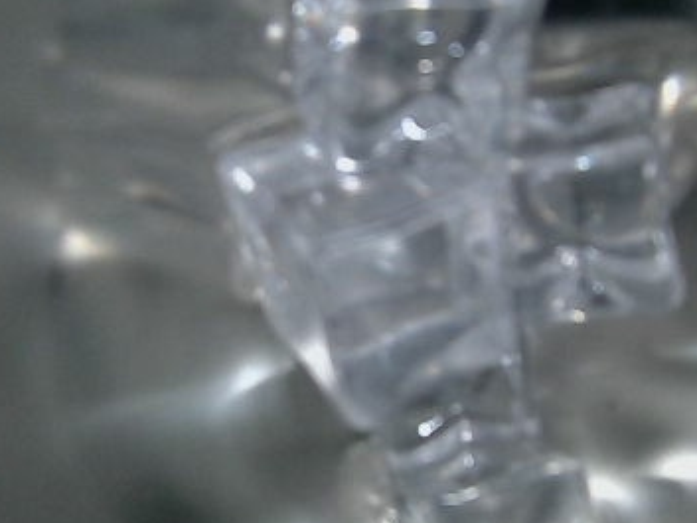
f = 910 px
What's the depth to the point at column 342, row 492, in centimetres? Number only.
15.6

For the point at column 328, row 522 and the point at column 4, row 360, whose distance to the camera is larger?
point at column 328, row 522

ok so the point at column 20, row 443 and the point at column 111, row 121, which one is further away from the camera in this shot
point at column 111, row 121

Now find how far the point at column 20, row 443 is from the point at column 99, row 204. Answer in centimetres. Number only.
4.2

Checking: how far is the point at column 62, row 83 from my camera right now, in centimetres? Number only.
14.8

